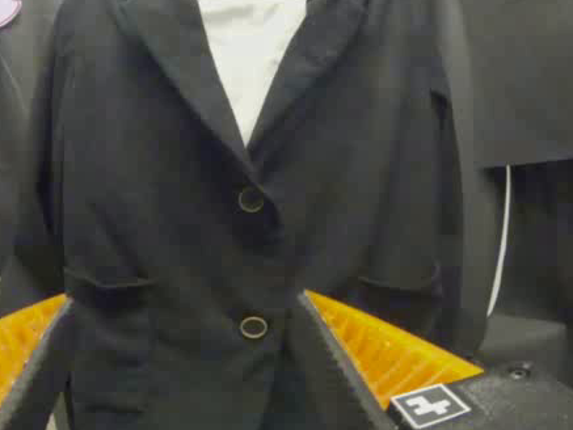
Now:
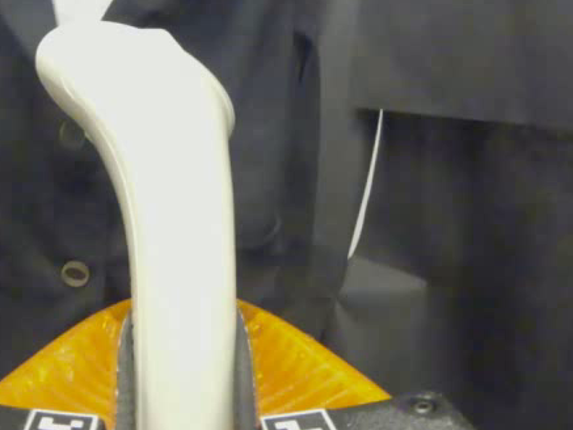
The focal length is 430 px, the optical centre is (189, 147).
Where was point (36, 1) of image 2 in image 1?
[206, 82]
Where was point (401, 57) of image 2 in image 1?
[520, 108]
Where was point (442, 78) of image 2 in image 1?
[560, 121]
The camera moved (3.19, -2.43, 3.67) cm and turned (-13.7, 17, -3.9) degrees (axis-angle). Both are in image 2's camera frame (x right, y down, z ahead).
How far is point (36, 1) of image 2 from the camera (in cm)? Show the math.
Match in image 1: (206, 82)
Lens distortion: too large to triangulate
Depth ~ 29.0 cm
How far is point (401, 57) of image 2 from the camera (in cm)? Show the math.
Match in image 1: (520, 108)
Lens distortion: too large to triangulate
Depth ~ 77.5 cm
